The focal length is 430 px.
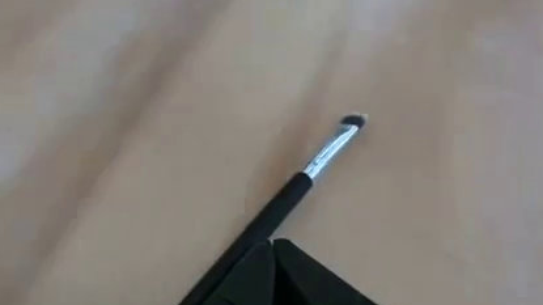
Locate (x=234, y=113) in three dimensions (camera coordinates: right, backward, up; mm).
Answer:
(-11, -129, 12)

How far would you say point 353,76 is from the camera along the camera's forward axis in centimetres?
15.6

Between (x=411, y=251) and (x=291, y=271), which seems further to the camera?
(x=411, y=251)

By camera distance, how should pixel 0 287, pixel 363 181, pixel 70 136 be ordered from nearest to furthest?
pixel 0 287
pixel 70 136
pixel 363 181

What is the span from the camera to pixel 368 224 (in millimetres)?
121

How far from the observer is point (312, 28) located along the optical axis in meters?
0.164

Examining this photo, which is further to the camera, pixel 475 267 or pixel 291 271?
pixel 475 267

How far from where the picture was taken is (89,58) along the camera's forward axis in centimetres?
12.3

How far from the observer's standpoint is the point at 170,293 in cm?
9.2

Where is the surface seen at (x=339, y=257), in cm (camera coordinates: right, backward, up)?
(1.8, -11.3, -2.8)

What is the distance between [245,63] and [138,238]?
0.072 m

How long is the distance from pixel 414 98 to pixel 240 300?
11.4 cm

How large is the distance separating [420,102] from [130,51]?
10.2 centimetres

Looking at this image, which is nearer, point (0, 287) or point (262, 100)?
point (0, 287)

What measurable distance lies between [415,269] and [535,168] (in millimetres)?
70

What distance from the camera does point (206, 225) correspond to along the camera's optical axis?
105 mm

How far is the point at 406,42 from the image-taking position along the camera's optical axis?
17.9 centimetres

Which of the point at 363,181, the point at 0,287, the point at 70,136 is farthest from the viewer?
the point at 363,181

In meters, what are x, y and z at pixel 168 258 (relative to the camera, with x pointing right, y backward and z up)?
(-0.025, -0.097, -0.025)

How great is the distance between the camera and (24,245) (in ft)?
0.286

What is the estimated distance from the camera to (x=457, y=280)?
0.120 metres

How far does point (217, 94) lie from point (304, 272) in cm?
6.8

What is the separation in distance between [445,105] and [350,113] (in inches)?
1.61
